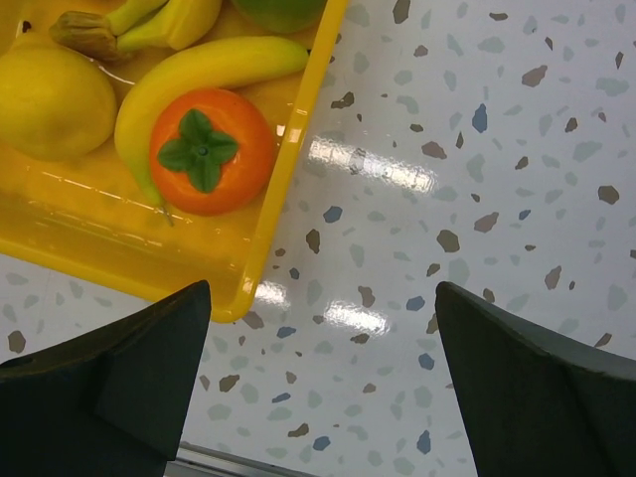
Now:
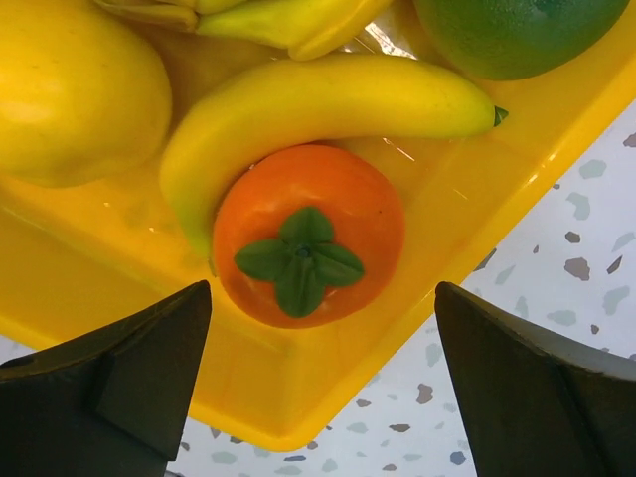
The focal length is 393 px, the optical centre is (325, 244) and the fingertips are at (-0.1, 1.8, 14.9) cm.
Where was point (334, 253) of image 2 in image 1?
[217, 139]
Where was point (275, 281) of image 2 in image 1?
[187, 171]
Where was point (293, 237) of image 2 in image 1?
[190, 135]
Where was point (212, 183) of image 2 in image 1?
[145, 136]
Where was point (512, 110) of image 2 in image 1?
[313, 47]
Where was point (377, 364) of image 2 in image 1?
[268, 229]
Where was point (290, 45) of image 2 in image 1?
[166, 37]
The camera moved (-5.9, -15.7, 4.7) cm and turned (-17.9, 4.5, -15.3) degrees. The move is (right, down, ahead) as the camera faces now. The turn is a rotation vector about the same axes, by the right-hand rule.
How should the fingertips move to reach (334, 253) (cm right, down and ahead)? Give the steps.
Same point in image 1: (217, 139)
Lens distortion: small
With the camera's turn undone = (217, 139) rotated by (17.9, -4.5, 15.3) degrees = (219, -50)
Parallax in y = -50 - 253 = -303 px
Pixels from centre = -50 - 244 = -294 px
Depth = (focal length * move down - pixels from centre * move ahead) / parallax = (393 * (-15.7) - (-294) * 4.7) / (-303) = (-6170.1 - (-1381.8)) / (-303) = -4788.3 / (-303) = 15.8 cm
Right of the camera = (x - centre x) * depth / focal length = (334 - 325) * 15.8 / 393 = 0.4 cm
Down from the camera = (y - centre y) * depth / focal length = (253 - 244) * 15.8 / 393 = 0.4 cm
From the fingertips = (right, down, depth) - fingertips = (0.4, 0.4, 15.8) - (-0.1, 1.8, 14.9) = (0.5, -1.4, 0.9) cm
Would closing now pinch that exact spot? no
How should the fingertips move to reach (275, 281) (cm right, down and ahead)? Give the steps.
Same point in image 1: (187, 171)
Lens distortion: small
With the camera's turn undone = (187, 171) rotated by (17.9, -4.5, 15.3) degrees = (176, -19)
Parallax in y = -19 - 281 = -300 px
Pixels from centre = -19 - 244 = -263 px
Depth = (focal length * move down - pixels from centre * move ahead) / parallax = (393 * (-15.7) - (-263) * 4.7) / (-300) = (-6170.1 - (-1236.1)) / (-300) = -4934 / (-300) = 16.4 cm
Right of the camera = (x - centre x) * depth / focal length = (275 - 325) * 16.4 / 393 = -2.1 cm
Down from the camera = (y - centre y) * depth / focal length = (281 - 244) * 16.4 / 393 = 1.5 cm
From the fingertips = (right, down, depth) - fingertips = (-2.1, 1.5, 16.4) - (-0.1, 1.8, 14.9) = (-2.0, -0.3, 1.5) cm
Would closing now pinch that exact spot? maybe
